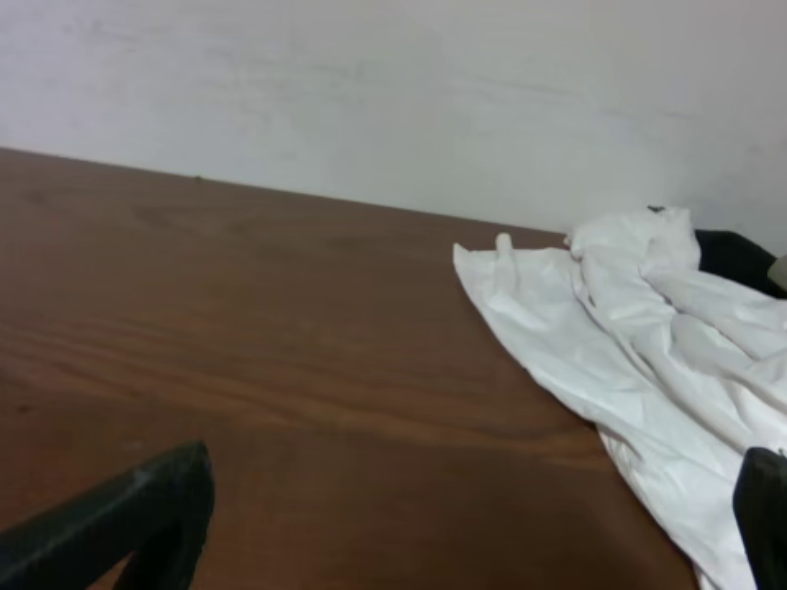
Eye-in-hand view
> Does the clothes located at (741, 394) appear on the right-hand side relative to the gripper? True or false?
True
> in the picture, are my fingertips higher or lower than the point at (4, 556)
Higher
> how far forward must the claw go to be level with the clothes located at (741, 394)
About 0.188 m
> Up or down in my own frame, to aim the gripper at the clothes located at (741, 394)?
Down
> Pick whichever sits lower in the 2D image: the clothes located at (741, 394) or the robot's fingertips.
The robot's fingertips
